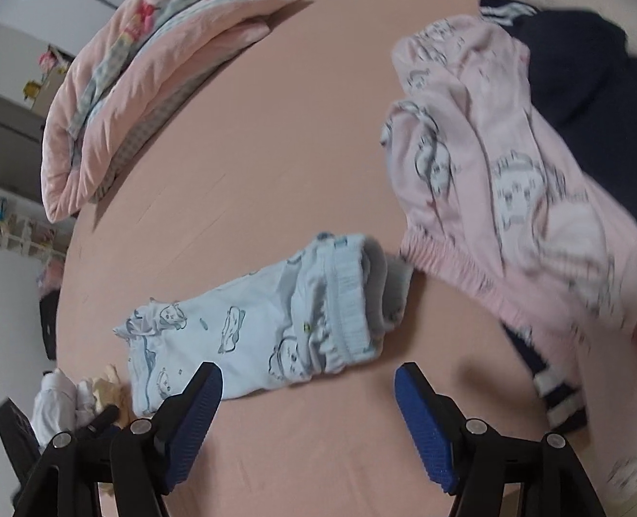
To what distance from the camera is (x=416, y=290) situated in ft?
0.59

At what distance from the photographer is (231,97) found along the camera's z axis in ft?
1.48

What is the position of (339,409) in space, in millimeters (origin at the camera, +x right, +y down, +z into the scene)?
(14, 101, 181)

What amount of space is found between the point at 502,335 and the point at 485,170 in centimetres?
9.2

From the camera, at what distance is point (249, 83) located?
435 millimetres

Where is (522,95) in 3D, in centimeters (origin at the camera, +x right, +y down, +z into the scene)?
(12.6, -10.5, 13.3)

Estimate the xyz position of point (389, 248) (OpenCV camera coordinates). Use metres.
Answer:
(0.048, -0.007, 0.202)

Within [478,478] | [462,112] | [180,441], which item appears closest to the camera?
[478,478]

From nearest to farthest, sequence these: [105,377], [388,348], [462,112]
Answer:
[462,112], [388,348], [105,377]

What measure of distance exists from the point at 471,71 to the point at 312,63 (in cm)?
26.6

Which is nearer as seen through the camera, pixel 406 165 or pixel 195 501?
pixel 406 165

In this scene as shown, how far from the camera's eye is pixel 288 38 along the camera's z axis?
0.44 meters

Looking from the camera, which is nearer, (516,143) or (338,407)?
(516,143)

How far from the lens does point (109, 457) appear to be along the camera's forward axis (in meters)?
0.06

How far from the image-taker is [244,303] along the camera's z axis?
22.4cm

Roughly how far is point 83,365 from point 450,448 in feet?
2.52

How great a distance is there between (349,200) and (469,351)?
0.472 ft

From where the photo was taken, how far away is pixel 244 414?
0.730 ft

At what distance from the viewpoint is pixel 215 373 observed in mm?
112

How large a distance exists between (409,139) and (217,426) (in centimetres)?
28.4

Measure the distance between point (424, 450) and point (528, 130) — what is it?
16.5 cm

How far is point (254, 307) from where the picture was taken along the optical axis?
21.5 centimetres

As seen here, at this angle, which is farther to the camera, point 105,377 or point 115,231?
point 115,231
